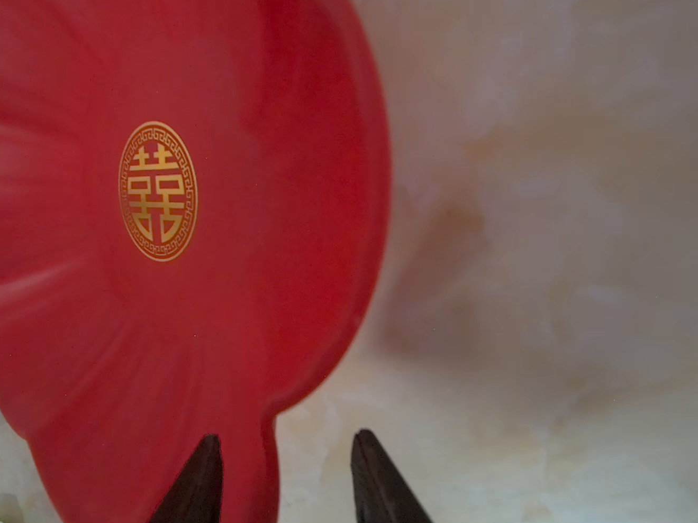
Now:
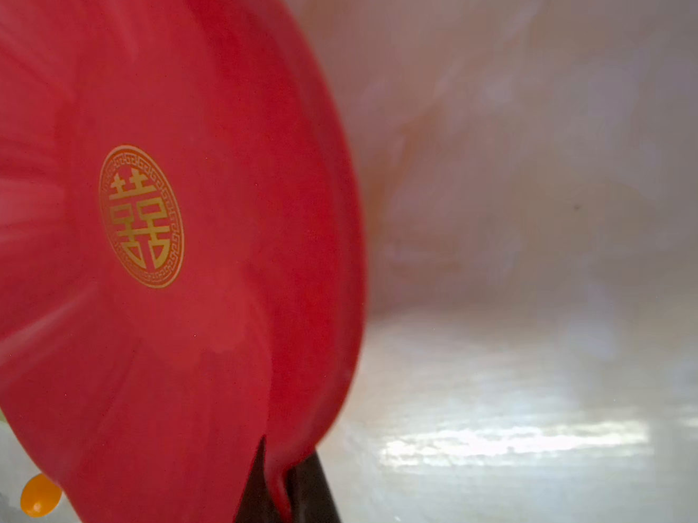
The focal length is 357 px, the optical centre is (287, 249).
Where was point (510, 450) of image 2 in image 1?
out of view
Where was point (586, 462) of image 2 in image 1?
out of view
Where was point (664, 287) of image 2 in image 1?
out of view
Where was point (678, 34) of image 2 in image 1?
out of view
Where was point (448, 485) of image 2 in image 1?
out of view
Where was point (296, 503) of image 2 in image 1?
on the gripper
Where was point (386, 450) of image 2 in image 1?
out of view
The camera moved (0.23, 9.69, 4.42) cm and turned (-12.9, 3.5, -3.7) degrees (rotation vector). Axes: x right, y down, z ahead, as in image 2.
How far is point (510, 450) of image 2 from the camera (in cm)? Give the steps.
Same point in image 1: out of view, so can't triangulate
Estimated depth ≈ 9.7 cm
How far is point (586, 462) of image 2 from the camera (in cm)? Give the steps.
Same point in image 1: out of view, so can't triangulate
Estimated depth ≈ 8.7 cm
